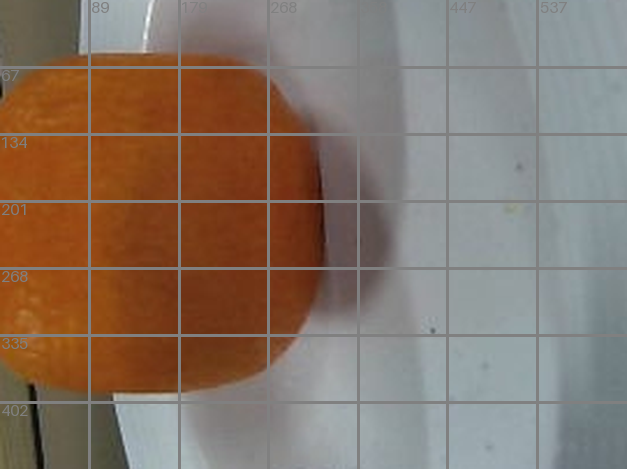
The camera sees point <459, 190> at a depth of 19 cm.
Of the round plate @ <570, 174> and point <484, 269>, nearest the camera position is the round plate @ <570, 174>.
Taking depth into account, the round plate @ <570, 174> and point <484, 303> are 7 cm apart.
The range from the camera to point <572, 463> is 12 cm.
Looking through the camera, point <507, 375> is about 18 cm away.
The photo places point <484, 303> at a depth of 19 cm.
